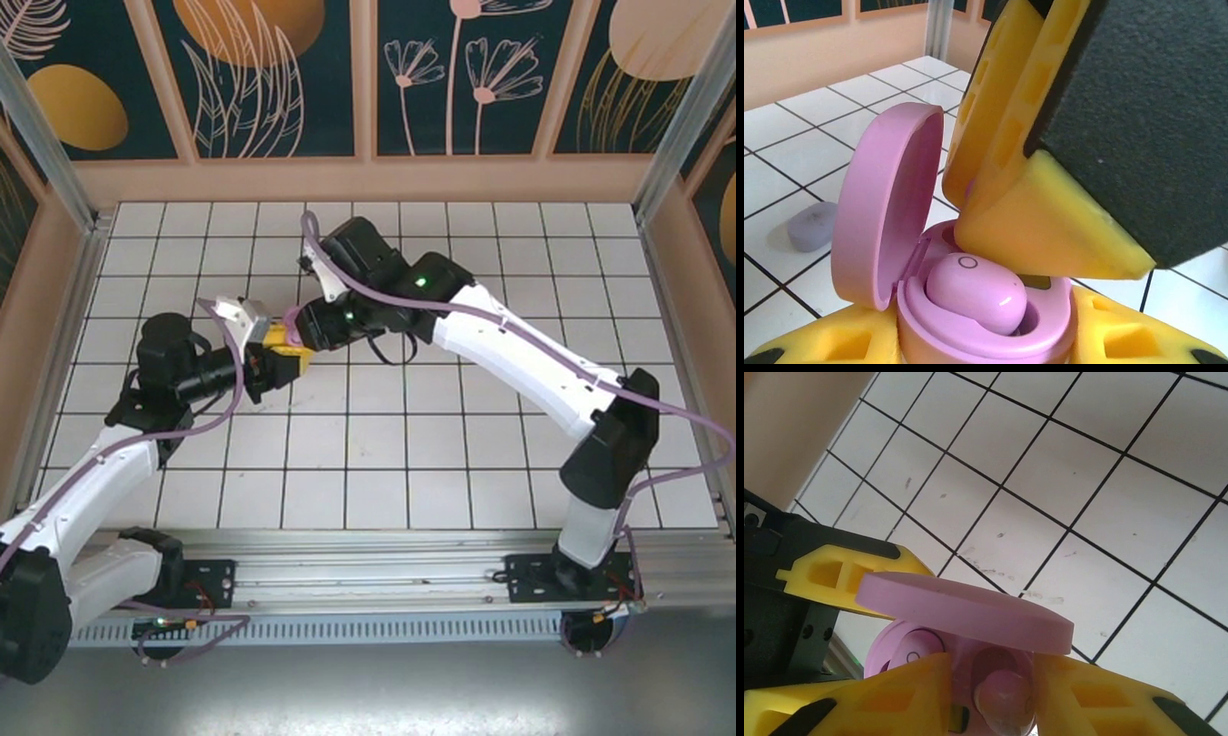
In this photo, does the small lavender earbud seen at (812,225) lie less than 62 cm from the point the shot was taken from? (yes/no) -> Yes.
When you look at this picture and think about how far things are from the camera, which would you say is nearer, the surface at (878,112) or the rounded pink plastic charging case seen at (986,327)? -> The rounded pink plastic charging case seen at (986,327).
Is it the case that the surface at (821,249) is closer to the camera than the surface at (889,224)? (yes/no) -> No.
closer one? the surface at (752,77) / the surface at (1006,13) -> The surface at (1006,13).
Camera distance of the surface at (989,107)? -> Approximately 10.2 cm.
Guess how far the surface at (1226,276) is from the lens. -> Approximately 46.5 cm.
